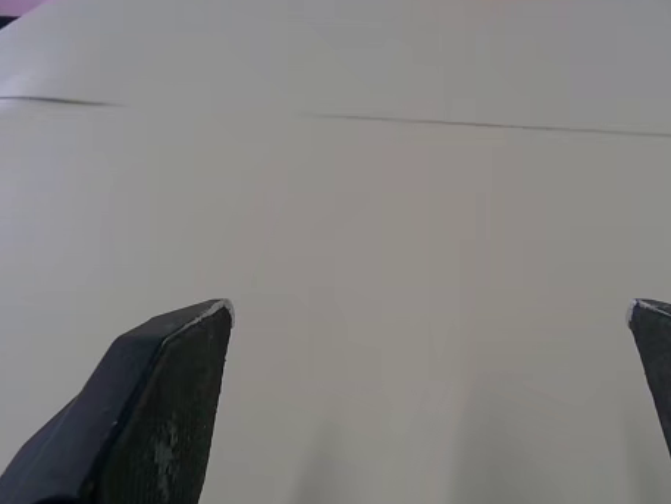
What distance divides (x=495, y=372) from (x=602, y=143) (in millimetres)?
134

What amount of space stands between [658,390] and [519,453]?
5.8 cm

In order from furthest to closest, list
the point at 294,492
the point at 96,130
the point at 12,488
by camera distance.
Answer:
1. the point at 96,130
2. the point at 294,492
3. the point at 12,488

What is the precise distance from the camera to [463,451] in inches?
5.52

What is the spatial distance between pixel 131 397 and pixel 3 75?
349 mm

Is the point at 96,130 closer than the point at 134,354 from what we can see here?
No

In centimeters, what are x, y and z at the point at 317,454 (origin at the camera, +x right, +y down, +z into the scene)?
(-0.4, 5.0, 14.4)

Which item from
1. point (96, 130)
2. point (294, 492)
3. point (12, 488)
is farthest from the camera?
point (96, 130)

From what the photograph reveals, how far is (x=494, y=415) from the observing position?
146mm

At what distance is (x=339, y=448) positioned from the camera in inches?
5.70

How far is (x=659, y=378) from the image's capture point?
8.5 centimetres

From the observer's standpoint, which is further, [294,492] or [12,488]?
[294,492]

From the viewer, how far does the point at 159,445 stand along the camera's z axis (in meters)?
0.07

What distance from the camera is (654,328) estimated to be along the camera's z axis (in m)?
0.09

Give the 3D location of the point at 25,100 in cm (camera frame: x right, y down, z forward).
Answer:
(-16.3, -8.0, 32.0)

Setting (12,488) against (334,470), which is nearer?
(12,488)

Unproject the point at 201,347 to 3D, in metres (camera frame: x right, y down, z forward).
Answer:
(-0.019, 0.014, 0.087)

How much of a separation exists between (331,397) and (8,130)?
0.23 meters

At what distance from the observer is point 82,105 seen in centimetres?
31.2

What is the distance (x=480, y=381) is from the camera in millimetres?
154

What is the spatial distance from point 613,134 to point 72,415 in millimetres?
243

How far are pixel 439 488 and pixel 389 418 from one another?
23 millimetres

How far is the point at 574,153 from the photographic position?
0.23 m
